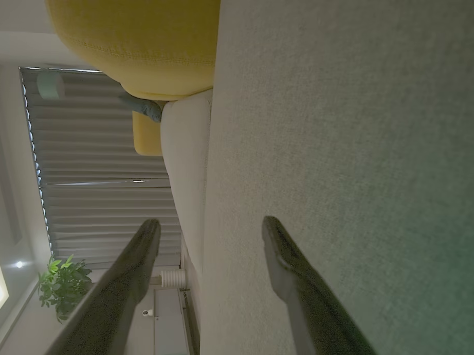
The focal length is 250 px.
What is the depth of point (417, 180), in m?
0.092
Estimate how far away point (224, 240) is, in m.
0.298
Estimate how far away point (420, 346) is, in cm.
9.3
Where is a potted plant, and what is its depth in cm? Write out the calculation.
Location: (62, 282)
Opposite edges: (45, 306), (78, 262)
Span in pixels = √((78 − 45)² + (306 − 262)²) = 55 px
Physical span ≈ 70.1 cm
Distance = focal length × physical span ÷ span in pixels = 250 × 70.1 ÷ 55 = 318.6 cm
